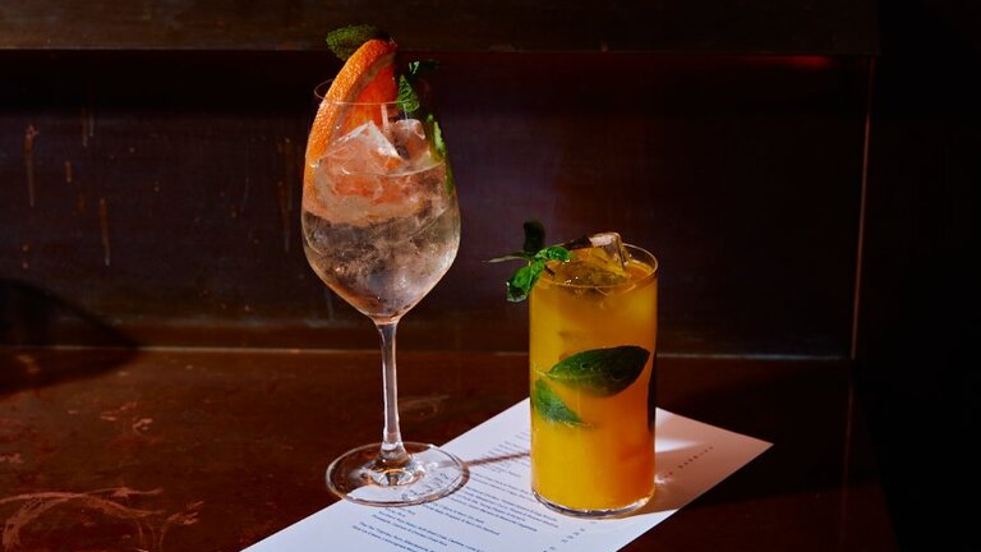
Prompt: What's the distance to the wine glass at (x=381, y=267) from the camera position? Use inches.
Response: 42.1 inches.

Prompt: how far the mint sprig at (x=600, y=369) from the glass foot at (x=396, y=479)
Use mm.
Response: 149 millimeters.

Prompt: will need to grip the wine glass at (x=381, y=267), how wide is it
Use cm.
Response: 7.4 centimeters.

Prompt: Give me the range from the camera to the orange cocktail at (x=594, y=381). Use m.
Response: 1.048 meters.

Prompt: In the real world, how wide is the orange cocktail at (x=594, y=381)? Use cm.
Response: 6.4 centimeters.

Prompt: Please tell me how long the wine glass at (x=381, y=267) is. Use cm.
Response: 21.0 centimeters.

